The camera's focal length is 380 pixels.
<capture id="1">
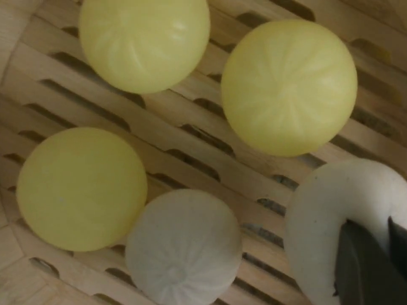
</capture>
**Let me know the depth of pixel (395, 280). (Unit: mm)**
83

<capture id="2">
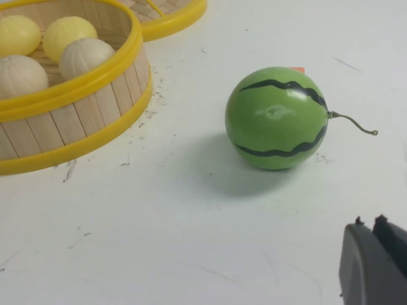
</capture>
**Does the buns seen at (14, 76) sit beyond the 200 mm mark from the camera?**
yes

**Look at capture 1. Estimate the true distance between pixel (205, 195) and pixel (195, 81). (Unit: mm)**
56

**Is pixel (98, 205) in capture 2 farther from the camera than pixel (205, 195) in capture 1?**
yes

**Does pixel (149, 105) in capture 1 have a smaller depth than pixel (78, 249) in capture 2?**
yes

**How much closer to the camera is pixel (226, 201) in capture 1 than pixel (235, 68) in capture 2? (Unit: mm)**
238

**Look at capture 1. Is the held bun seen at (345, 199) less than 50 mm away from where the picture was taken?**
no

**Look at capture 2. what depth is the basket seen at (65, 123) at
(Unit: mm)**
315

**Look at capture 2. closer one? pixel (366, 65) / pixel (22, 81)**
pixel (22, 81)

